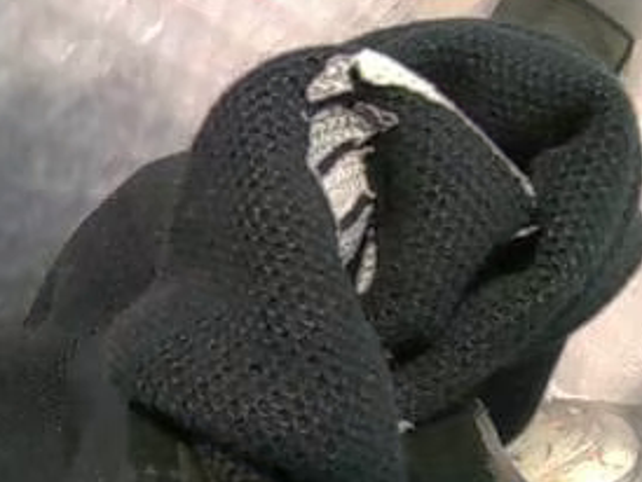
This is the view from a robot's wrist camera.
Given the point at 354,10 and the point at 308,291, the farther one from the lens is the point at 354,10.
The point at 17,94 has a depth from the camera of 12.3 cm.
Relative to the camera, the point at 59,101 sits at a depth of 13.0 cm.
Going straight from the point at 354,10 to the point at 17,94 covers 8.8 cm.
The distance from the camera to the point at 66,129 is 13.6 cm.
The scene depth at the point at 446,405 is 7.4 cm.
